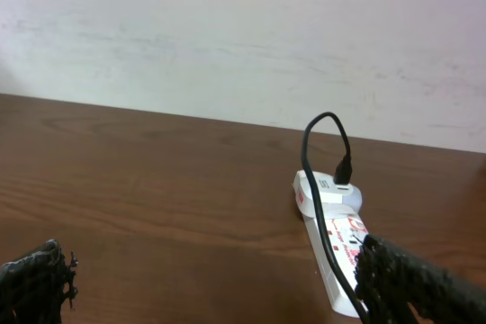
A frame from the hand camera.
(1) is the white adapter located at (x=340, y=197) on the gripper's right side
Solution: Yes
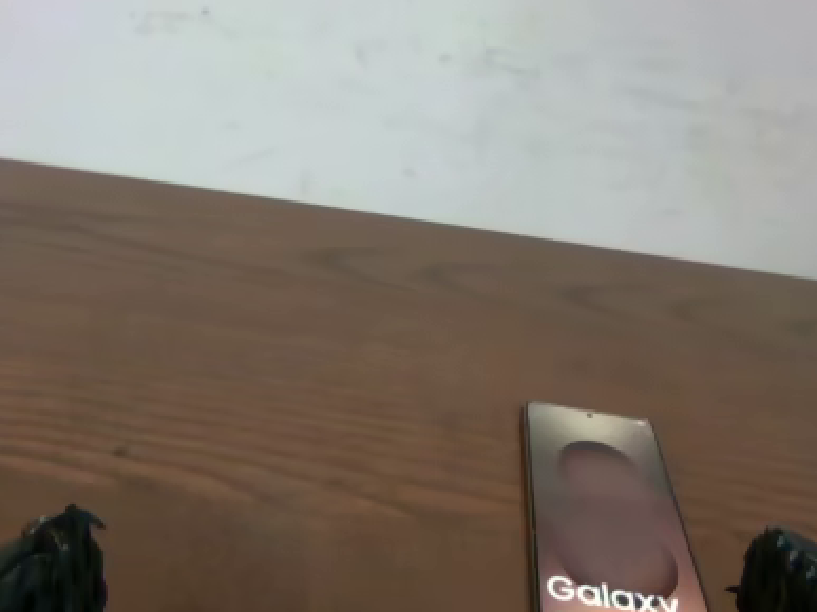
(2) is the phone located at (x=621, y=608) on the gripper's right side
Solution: Yes
